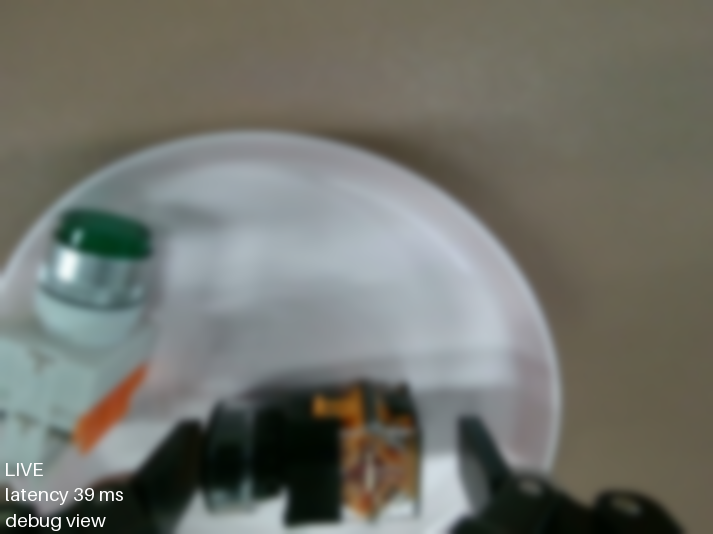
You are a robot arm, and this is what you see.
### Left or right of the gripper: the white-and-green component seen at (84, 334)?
left

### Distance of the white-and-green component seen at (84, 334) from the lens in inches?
roughly 4.7 inches

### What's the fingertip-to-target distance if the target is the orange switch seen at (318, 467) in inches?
roughly 1.3 inches

